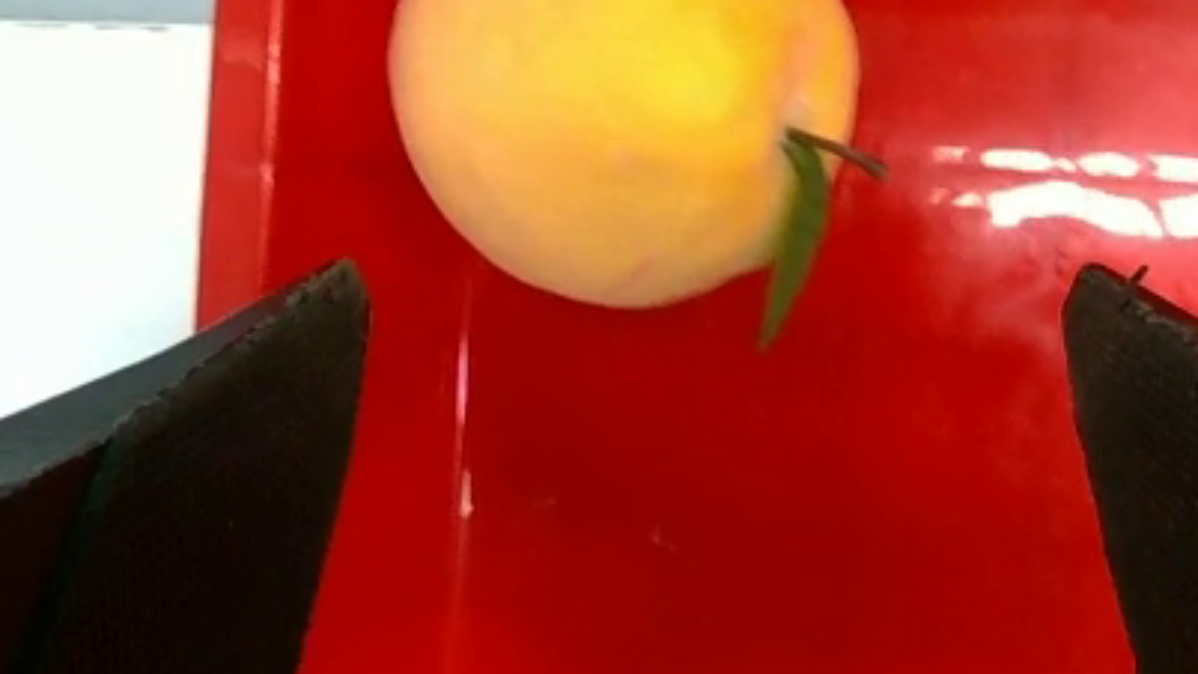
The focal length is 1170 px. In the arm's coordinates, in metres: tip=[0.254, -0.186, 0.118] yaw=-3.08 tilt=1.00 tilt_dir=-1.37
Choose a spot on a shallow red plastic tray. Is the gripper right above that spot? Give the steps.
Shallow red plastic tray: pixel (716, 639)
Spot straight below the gripper: (810, 366)
Error right in the picture ≈ -0.021 m
Error up in the picture ≈ -0.057 m
Picture right, in the arm's axes = (cos(yaw), sin(yaw)) = (cos(-3.08), sin(-3.08)) = (-0.998, -0.062)
Picture up, in the arm's axes = (-sin(yaw), cos(yaw)) = (0.062, -0.998)
Move = error right × picture right + error up × picture up = -0.021 × (-0.998, -0.062) + (-0.057) × (0.062, -0.998) = (0.017, 0.058) m
Target = tip + move = (0.254, -0.186) + (0.017, 0.058) = (0.271, -0.128) m
Length of the move = √(0.017² + 0.058²) = 0.060 m
Lined up (within 0.02 m)? 0.060 ≥ 0.02, so no
